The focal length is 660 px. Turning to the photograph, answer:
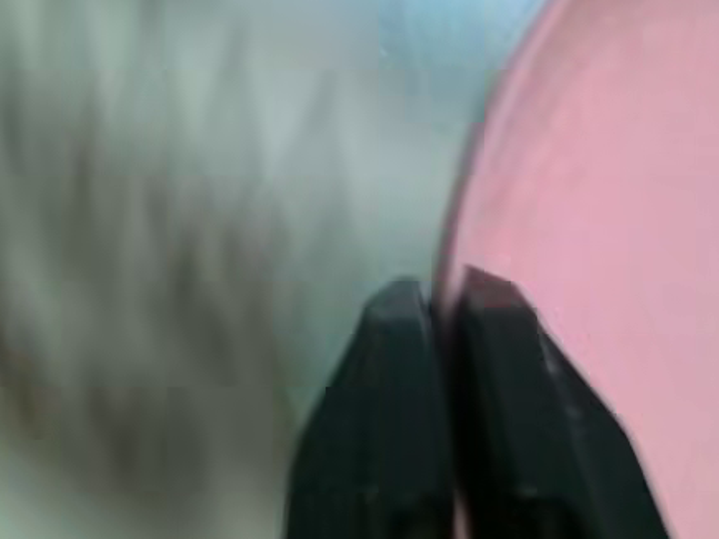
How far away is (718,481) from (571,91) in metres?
0.097

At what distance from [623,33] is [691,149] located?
0.031 m

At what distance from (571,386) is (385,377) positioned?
0.067 feet

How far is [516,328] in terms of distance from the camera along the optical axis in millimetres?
77

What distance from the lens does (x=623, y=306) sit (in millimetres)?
126

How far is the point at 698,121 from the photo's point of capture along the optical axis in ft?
0.426

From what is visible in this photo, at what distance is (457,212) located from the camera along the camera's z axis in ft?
0.315

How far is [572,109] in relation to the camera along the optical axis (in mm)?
113

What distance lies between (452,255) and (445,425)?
30 millimetres

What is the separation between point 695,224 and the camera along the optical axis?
5.20 inches

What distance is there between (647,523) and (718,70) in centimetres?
10.5

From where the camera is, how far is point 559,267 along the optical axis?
0.116m

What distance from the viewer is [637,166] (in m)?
0.123

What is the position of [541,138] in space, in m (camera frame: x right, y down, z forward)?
(0.031, -0.022, 0.109)

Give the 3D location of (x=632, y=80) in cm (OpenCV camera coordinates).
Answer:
(5.1, -3.5, 11.9)

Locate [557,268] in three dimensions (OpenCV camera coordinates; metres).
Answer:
(0.035, 0.000, 0.116)

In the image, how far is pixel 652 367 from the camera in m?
0.131
